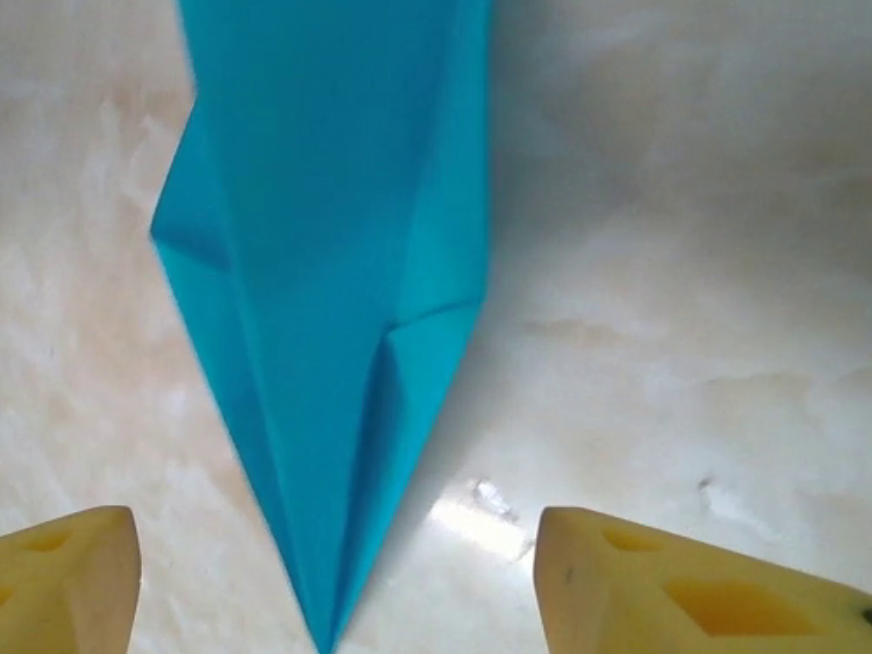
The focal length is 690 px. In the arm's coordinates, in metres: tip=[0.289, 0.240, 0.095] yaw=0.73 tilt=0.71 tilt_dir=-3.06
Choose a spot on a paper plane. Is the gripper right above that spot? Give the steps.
Paper plane: at (334, 222)
Going straight down, the gripper lands at: (536, 414)
Error right in the picture ≈ -0.034 m
Error up in the picture ≈ 0.046 m
Picture right, in the arm's axes = (cos(yaw), sin(yaw)) = (cos(0.73), sin(0.73)) = (0.745, 0.667)
Picture up, in the arm's axes = (-sin(yaw), cos(yaw)) = (-0.667, 0.745)
Move = error right * picture right + error up * picture up = -0.034 * (0.745, 0.667) + 0.046 * (-0.667, 0.745) = (-0.056, 0.012) m
Target = tip + move = (0.289, 0.240) + (-0.056, 0.012) = (0.233, 0.252) m
Distance to move = sqrt((-0.056)^2 + 0.012^2) = 0.057 m
Lined up (within 0.02 m)? 0.057 >= 0.02, so no
